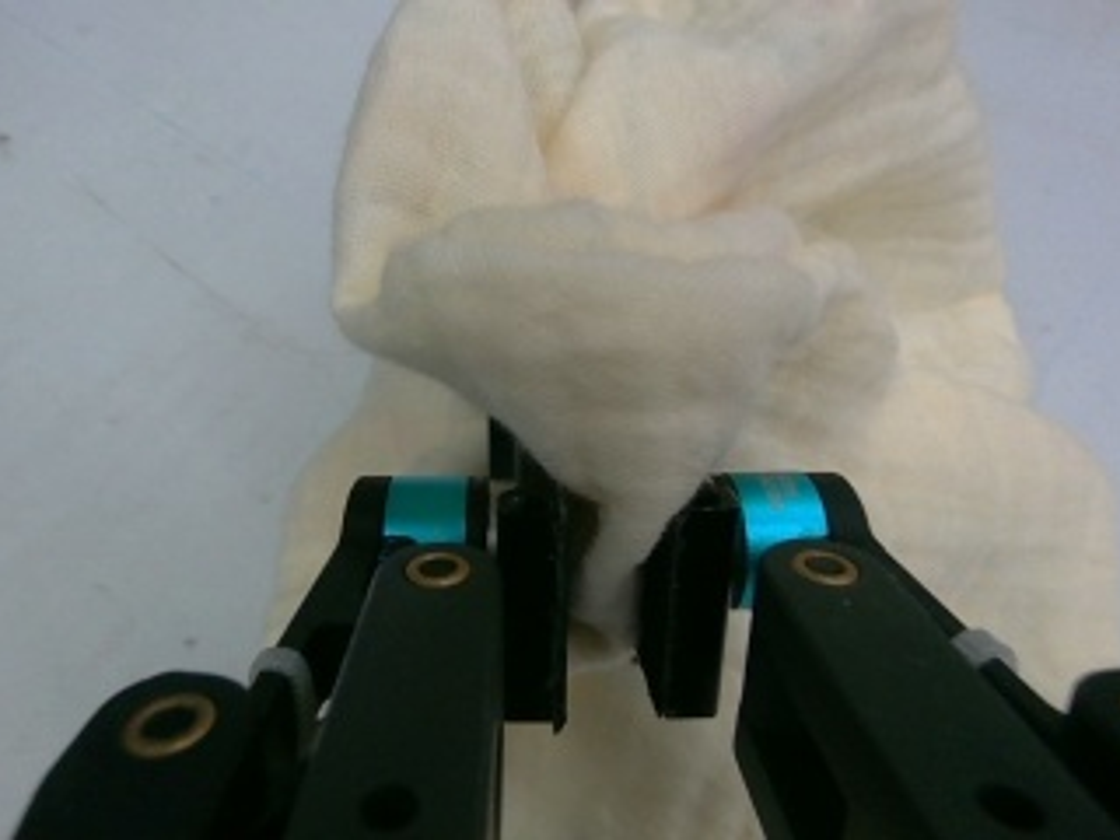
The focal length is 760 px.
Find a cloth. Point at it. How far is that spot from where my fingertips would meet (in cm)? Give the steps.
Where the fingertips would meet: at (563, 463), depth ≈ 11.2 cm
Cloth: at (677, 341), depth ≈ 7.9 cm
Forward = object depth - fingertip depth = 7.9 - 11.2 = -3.3 cm
Right of the fingertips ≈ 0.9 cm
Down from the fingertips ≈ -1.5 cm
Distance = √(forward² + right² + down²) = √((-3.3)² + 0.9² + (-1.5)²) = 3.7 cm
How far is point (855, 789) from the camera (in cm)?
5.5
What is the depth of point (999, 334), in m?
0.168
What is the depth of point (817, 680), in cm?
6.1
